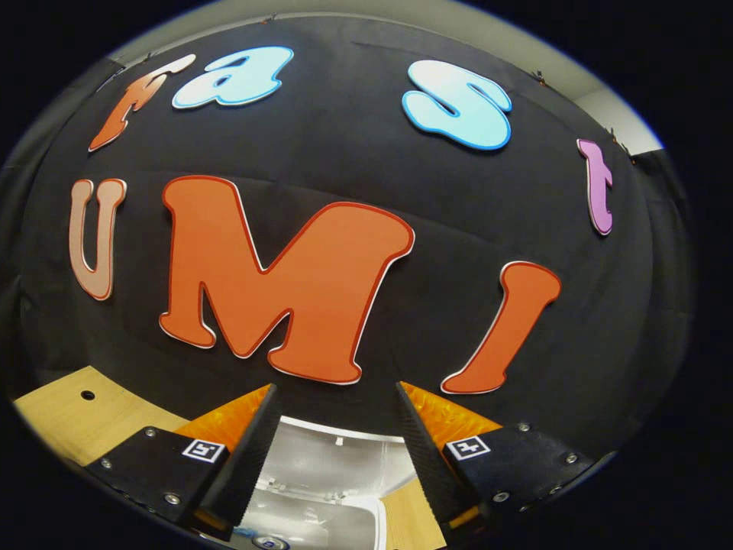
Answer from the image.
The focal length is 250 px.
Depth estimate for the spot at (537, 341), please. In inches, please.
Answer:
14.0 inches
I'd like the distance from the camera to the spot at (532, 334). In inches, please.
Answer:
13.8 inches
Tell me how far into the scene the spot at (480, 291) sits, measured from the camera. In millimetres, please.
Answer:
313 millimetres
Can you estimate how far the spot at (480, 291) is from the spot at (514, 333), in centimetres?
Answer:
12.3 centimetres
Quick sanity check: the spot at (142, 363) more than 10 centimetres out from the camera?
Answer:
yes
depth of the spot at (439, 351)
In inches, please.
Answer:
13.1 inches
